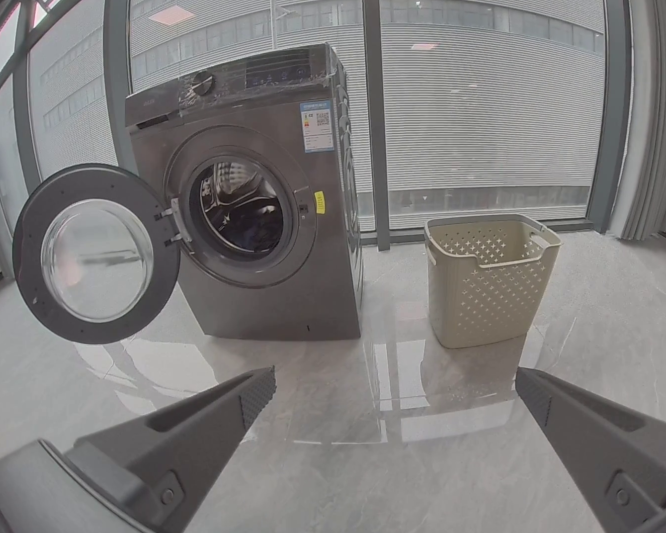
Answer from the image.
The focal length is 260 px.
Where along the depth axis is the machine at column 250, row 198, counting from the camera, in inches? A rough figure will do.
31 inches

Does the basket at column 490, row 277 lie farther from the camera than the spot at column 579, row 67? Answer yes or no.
No

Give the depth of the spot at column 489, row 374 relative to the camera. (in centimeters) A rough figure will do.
63 centimeters

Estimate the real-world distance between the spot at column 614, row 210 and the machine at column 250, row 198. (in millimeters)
2034 millimeters

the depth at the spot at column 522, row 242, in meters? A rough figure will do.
0.73 meters

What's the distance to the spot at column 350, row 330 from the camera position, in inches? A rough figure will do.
33 inches

